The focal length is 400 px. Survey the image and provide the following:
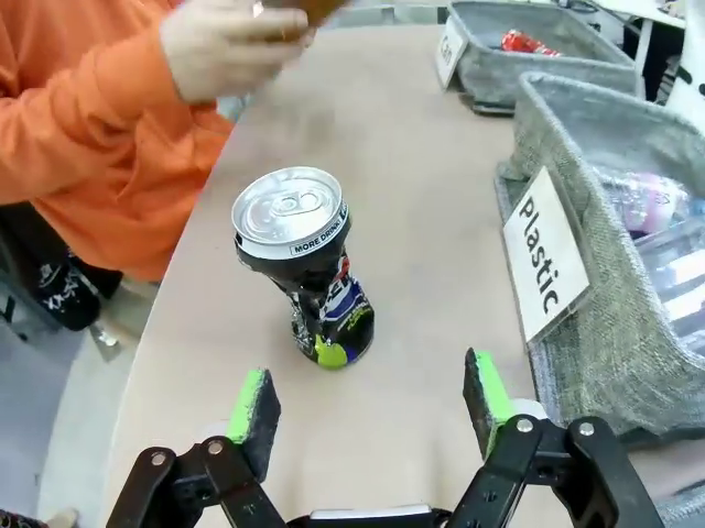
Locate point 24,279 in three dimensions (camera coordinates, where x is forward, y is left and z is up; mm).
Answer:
(783, 851, -25)

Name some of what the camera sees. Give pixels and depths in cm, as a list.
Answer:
- can [307,270]: 18.2 cm

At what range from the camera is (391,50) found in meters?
0.60

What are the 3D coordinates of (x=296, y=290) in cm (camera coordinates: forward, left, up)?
(20.6, 3.0, -1.1)

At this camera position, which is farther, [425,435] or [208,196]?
[208,196]

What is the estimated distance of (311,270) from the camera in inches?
7.23

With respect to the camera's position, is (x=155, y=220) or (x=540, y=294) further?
(x=155, y=220)

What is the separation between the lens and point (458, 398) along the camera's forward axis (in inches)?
9.56

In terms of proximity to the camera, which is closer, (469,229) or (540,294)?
(540,294)

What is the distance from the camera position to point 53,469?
99.4 centimetres

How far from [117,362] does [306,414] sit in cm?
132.3

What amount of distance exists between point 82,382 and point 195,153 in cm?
122.4

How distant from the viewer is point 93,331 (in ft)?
4.24

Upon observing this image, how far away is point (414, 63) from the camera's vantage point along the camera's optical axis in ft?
1.84

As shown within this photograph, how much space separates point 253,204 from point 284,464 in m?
0.16

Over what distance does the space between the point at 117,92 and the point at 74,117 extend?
0.195 feet

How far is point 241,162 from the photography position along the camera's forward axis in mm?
431

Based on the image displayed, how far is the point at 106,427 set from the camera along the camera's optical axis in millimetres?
1096
